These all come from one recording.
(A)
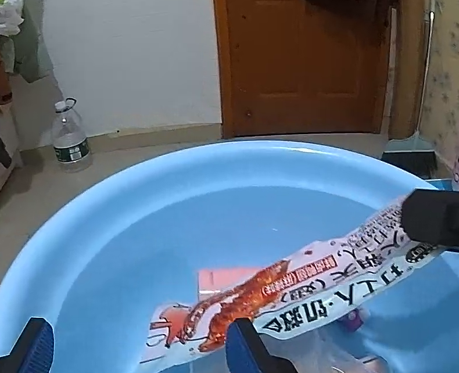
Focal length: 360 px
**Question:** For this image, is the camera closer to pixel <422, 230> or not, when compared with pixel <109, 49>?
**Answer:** Yes

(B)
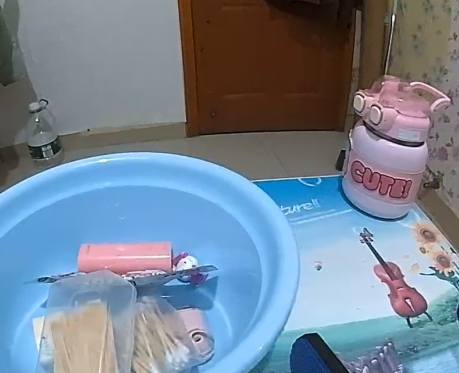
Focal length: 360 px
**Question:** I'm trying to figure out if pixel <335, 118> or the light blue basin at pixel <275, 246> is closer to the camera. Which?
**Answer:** The light blue basin at pixel <275, 246> is nearer.

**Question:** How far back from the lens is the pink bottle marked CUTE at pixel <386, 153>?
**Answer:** It's roughly 0.39 m from the lens.

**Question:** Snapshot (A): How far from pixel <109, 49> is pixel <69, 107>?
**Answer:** They're about 0.32 m apart.

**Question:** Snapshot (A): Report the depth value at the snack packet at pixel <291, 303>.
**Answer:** I'd estimate 0.14 m.

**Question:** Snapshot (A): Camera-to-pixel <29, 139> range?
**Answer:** Depth: 1.55 m.

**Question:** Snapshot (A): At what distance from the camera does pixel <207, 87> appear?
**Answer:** About 1.63 m.

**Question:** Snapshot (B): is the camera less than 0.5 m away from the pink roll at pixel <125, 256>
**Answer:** Yes

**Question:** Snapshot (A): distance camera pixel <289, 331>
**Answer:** Its depth is about 0.13 m.

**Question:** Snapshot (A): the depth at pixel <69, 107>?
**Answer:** Roughly 1.41 m from the viewpoint.

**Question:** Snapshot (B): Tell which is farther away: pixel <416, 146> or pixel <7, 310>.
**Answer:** It would be pixel <416, 146>.

